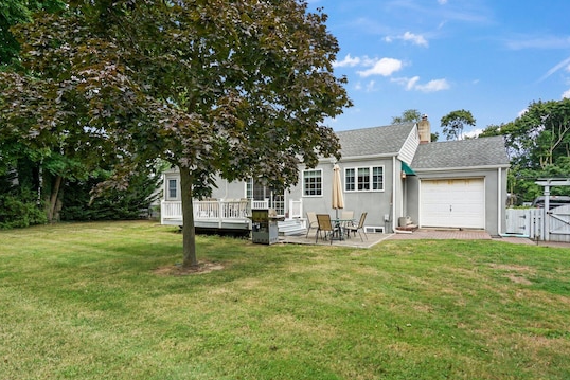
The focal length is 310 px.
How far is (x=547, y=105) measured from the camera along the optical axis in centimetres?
2971

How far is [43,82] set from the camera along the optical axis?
5751 millimetres

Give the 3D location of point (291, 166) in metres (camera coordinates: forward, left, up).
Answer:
(6.96, -0.16, 0.51)

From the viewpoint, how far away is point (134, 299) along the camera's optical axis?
4865mm

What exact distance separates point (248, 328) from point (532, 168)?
123 feet

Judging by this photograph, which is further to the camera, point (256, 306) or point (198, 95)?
point (198, 95)

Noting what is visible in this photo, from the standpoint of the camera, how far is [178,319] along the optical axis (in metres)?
4.04

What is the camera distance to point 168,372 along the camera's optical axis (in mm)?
2795

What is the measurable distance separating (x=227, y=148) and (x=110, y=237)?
9.36 meters

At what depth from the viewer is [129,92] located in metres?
4.46

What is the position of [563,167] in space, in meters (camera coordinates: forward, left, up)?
(26.41, -23.83, 1.89)

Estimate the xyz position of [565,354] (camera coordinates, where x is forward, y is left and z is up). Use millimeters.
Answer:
(3108, -2873, -1684)

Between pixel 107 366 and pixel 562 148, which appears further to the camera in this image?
pixel 562 148

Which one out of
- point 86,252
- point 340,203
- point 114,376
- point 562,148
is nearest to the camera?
point 114,376

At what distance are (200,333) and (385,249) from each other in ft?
21.6

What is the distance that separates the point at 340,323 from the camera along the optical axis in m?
3.83

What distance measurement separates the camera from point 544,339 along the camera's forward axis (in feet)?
11.3

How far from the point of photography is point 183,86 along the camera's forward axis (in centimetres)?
659

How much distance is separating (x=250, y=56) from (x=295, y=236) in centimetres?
724

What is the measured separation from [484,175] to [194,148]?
12.6m

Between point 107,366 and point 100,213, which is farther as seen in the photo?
point 100,213

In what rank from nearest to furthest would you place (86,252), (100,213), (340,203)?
(86,252) → (340,203) → (100,213)

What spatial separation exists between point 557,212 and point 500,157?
9.69 ft
